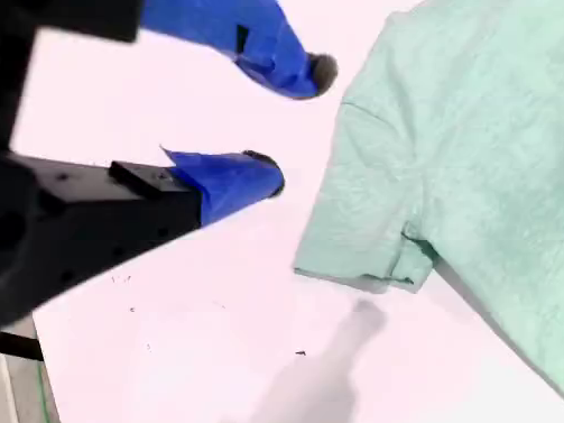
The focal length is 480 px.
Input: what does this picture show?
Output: a black gripper with blue-wrapped fingertips is held near the sleeve of a light green shirt on a pale surface.
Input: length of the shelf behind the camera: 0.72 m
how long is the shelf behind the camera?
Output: 0.72 m
Input: How far from the camera would you say pixel (277, 255) is?
Output: 242 mm
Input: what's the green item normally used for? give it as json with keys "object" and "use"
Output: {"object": "shirt", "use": "worn as clothing on the upper body"}
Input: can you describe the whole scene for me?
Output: a light green short-sleeved garment, likely a t-shirt, lies on a pale, pinkish-white surface with a few small dark specks on it. on the left, two black gripper fingers with blue tape around their dark tips reach in toward the sleeve. a soft shadow falls on the surface near the bottom.
Input: How far away does pixel (285, 275) sit from the point where this was shot?
Output: 235 mm
Input: Give the depth of the sleeve hem near (362, 250) relative to the camera.
Output: 212 mm
Input: Which of pixel (474, 341) and pixel (234, 236) is the camera farther from?
Output: Pixel (234, 236)
